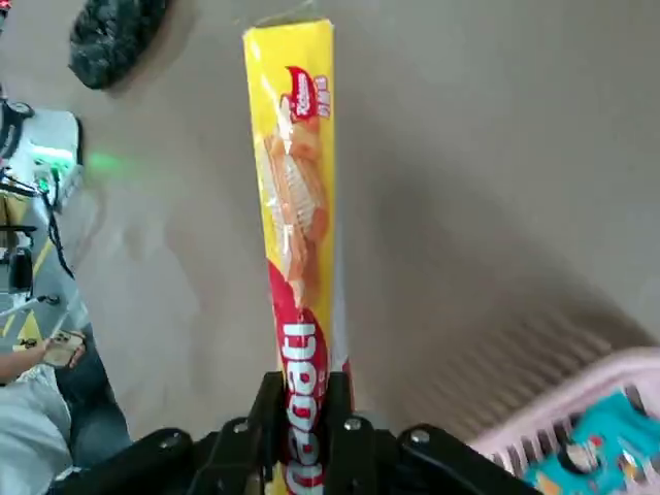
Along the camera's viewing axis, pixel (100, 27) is 88.4 cm out.
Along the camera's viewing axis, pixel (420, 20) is 47.5 cm out.
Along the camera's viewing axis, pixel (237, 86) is 64.6 cm out.
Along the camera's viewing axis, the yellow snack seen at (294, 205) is 11.5 cm out.
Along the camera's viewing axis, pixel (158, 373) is 73.7 cm out.
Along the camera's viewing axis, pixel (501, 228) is 41.8 cm out.
